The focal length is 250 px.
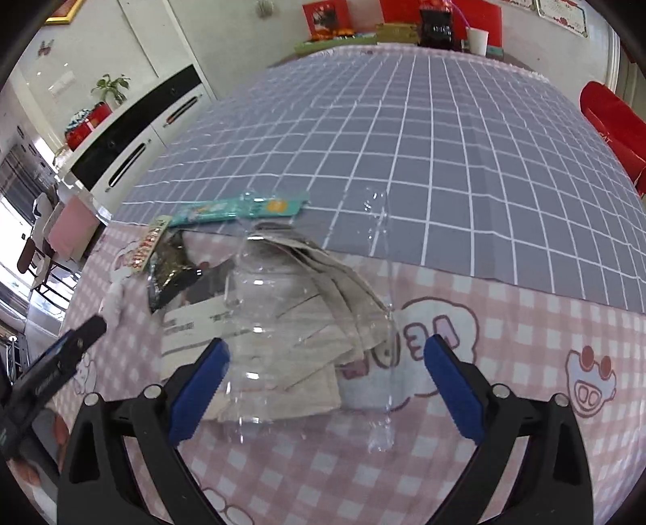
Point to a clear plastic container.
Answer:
[315,307]

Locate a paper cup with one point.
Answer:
(477, 40)

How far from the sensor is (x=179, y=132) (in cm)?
94.8

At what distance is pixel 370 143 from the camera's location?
0.215 meters

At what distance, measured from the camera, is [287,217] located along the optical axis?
18.6 centimetres

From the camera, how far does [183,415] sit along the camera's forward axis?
6.1 cm

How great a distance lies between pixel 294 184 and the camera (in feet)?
0.671

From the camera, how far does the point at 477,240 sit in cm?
14.1

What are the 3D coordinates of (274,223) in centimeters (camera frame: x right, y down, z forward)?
(-3.9, -3.5, 18.7)

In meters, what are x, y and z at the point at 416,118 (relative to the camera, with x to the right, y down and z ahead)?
(0.102, -0.170, 0.227)

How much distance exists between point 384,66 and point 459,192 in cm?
38.5

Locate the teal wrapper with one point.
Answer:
(238, 208)

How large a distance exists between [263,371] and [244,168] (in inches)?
8.19

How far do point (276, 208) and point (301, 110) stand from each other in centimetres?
19.7

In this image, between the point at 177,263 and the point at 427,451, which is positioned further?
the point at 177,263

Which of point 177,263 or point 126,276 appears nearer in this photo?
point 177,263

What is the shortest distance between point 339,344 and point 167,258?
0.499ft

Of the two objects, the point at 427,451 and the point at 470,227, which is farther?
the point at 470,227

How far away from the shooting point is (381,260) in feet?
0.493

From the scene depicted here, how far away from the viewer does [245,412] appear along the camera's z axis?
0.368 ft
